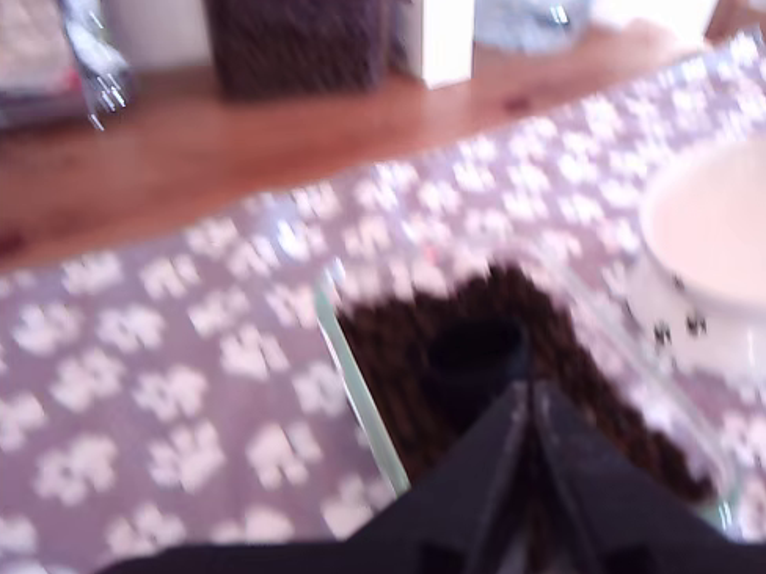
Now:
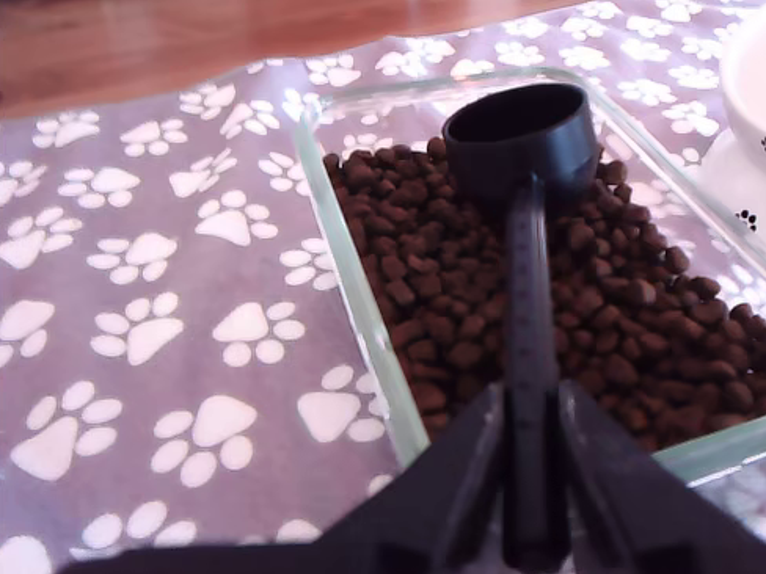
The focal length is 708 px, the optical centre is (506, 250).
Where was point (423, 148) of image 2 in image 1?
[408, 292]
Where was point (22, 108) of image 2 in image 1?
[45, 251]
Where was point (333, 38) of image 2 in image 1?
[312, 165]
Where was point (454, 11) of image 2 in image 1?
[414, 132]
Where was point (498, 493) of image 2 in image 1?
on the gripper
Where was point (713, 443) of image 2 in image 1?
hidden
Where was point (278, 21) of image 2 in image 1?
[261, 149]
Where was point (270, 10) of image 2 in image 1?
[252, 137]
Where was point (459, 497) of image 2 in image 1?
on the gripper
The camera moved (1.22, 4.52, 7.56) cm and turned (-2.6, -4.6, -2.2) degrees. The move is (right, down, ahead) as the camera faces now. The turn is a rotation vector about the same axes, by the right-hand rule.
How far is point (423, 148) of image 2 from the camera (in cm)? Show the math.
Match in image 1: (408, 292)
Lens distortion: small
Without the rotation = (408, 292) rotated by (2.6, 4.6, 2.2) degrees = (465, 257)
Shift in y = 257 - 148 = 109 px
Pixels from centre = 257 - 250 = 7 px
Depth = (focal length * move down - pixels from centre * move ahead) / shift = (708 * 4.52 - 7 * 7.56) / 109 = (3200.16 - 52.92) / 109 = 3147.24 / 109 = 28.9 cm
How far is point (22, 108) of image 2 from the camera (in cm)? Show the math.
Match in image 1: (45, 251)
Lens distortion: small
Without the rotation = (45, 251) rotated by (2.6, 4.6, 2.2) degrees = (122, 204)
Shift in x = 122 - 22 = 100 px
Pixels from centre = 122 - 506 = -384 px
Depth = (focal length * move right - pixels from centre * move ahead) / shift = (708 * 1.22 - (-384) * 7.56) / 100 = (863.76 - (-2903.04)) / 100 = 3766.8 / 100 = 37.7 cm
